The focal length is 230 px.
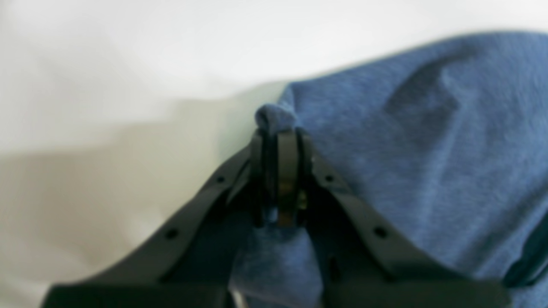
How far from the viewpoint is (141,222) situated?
130mm

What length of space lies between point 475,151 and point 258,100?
134mm

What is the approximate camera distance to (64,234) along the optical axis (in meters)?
0.126

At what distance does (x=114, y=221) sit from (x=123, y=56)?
3.54 inches

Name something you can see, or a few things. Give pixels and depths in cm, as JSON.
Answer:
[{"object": "T-shirt", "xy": [419, 140], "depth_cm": 13.3}]

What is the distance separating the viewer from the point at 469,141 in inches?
5.45

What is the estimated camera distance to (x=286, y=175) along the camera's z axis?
0.292ft

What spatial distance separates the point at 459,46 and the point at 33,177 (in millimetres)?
256

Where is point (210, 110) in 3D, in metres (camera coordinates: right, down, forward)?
(-0.038, -0.026, 0.130)

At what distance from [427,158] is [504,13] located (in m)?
0.113

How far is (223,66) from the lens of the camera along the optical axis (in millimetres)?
129

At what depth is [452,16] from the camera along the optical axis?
0.467 feet

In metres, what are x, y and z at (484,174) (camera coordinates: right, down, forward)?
(0.126, 0.011, 0.141)

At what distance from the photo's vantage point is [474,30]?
0.145m

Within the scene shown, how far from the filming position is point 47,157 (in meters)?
0.121
